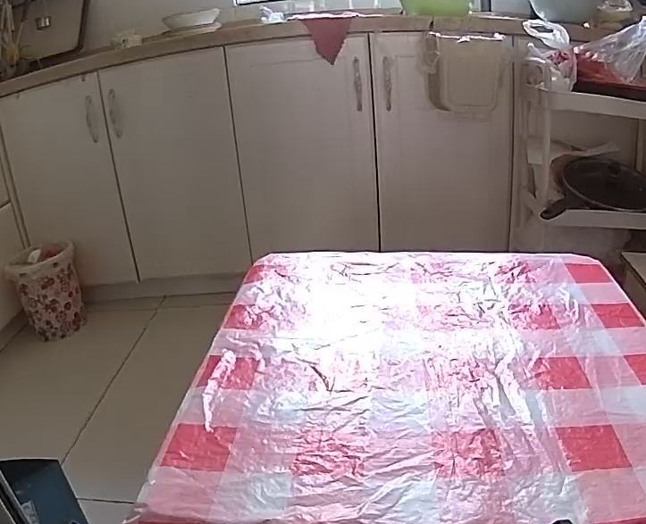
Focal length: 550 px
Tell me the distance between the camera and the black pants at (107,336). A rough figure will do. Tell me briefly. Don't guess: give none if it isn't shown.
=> none
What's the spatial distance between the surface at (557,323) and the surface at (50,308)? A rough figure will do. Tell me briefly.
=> That's roughly 1.4 meters.
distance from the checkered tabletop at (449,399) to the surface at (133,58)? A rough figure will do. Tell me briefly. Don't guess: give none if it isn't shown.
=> Looks like 1.3 meters.
